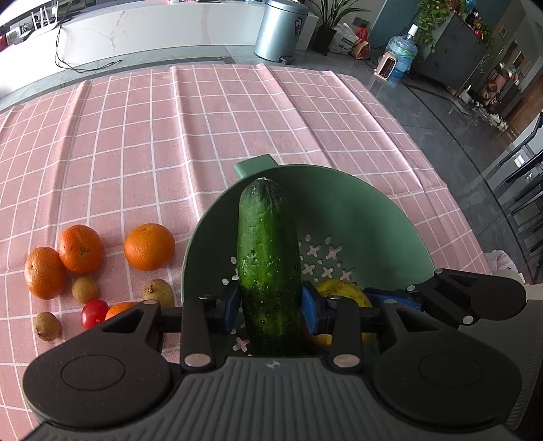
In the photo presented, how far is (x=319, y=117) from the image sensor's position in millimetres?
376

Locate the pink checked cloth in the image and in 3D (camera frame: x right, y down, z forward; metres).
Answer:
(169, 135), at (-0.128, -0.113, 0.282)

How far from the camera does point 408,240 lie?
0.658 ft

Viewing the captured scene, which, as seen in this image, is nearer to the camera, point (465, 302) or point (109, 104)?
point (465, 302)

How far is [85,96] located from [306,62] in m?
1.50

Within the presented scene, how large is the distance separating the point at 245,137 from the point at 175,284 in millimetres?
201

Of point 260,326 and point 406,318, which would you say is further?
point 260,326

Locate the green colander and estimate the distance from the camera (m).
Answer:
(383, 217), 0.210 m

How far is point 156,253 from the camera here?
18.2 cm

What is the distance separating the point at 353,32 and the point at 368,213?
2105 mm

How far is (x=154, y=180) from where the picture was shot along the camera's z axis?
0.25m

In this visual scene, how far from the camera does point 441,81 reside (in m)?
2.09

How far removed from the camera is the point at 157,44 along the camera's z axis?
1090 mm

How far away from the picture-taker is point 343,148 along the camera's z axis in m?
0.35

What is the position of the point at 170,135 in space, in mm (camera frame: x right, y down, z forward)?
(-126, -114, 282)

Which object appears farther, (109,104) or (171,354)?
(109,104)

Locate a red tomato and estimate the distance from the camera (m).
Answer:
(94,312), 0.151 m

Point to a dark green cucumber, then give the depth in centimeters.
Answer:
(267,257), 13.3 centimeters

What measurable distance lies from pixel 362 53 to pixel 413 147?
1900mm

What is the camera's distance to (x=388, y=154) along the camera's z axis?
0.38 meters

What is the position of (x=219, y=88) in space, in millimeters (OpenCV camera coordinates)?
(-84, -219, 354)
